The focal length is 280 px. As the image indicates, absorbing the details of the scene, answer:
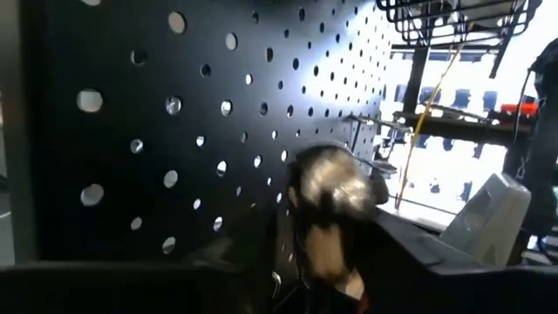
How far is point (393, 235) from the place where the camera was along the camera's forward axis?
72mm

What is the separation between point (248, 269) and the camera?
60 millimetres

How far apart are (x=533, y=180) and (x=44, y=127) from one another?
2.163 feet

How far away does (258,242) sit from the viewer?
0.070 m

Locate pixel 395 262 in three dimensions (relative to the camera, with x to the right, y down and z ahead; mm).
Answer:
(28, 25, 70)

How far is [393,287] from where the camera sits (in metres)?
0.071

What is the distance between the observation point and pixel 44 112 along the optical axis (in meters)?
0.077

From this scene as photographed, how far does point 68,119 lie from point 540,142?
655 millimetres

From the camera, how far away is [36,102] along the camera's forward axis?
76mm

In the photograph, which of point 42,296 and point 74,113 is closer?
point 42,296

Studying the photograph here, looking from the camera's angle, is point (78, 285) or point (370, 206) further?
point (370, 206)

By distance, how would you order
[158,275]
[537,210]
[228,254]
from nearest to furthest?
[158,275], [228,254], [537,210]

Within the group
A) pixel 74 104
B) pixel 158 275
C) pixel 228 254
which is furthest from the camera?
pixel 74 104

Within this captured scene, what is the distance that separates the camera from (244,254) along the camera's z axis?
63 mm

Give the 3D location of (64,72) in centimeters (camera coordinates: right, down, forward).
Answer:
(-6.1, -2.5, 7.9)

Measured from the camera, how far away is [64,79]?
7.9 cm

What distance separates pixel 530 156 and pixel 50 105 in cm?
66.0

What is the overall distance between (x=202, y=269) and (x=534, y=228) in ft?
2.176

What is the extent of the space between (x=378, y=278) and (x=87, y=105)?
0.100 m

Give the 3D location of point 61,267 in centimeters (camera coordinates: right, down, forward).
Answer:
(-2.9, 1.4, 3.6)

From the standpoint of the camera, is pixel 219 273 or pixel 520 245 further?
pixel 520 245

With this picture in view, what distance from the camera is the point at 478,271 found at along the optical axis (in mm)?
44
